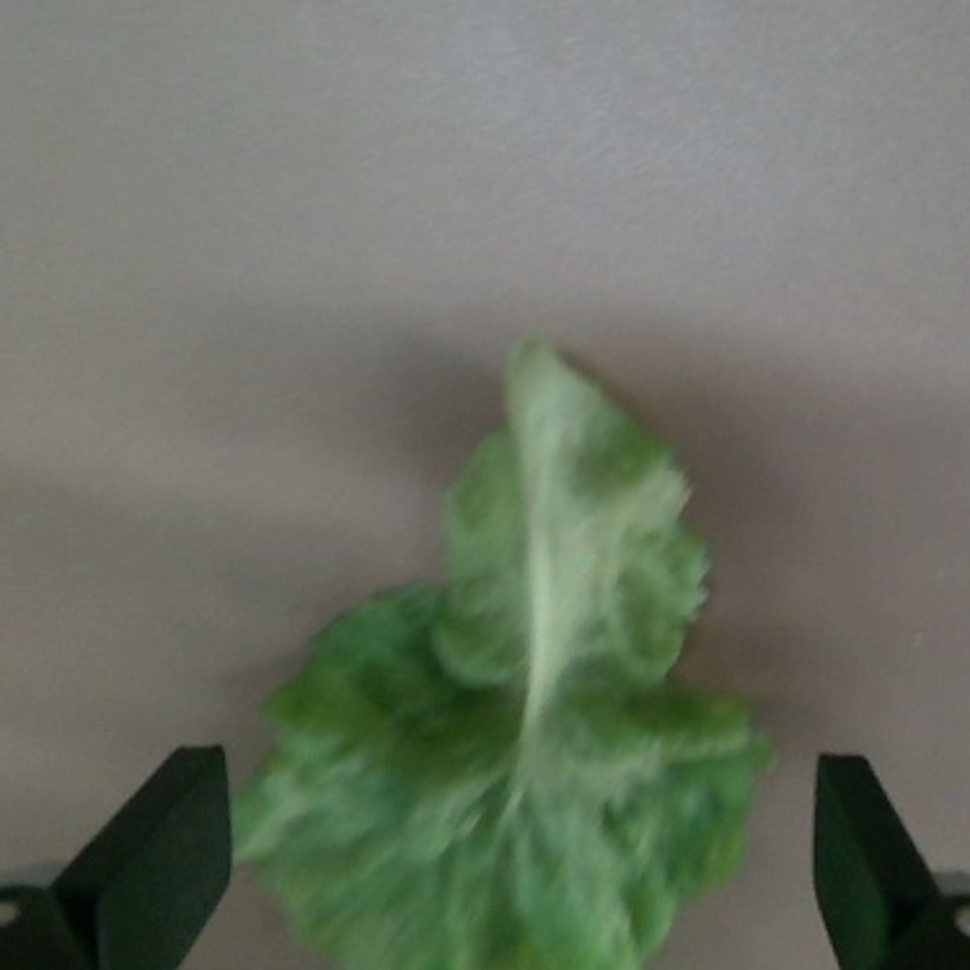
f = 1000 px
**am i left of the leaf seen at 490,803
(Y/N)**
N

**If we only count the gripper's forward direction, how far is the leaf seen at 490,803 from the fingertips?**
0.06 metres

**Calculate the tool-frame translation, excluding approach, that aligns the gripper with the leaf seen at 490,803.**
left by 0.01 metres and down by 0.04 metres

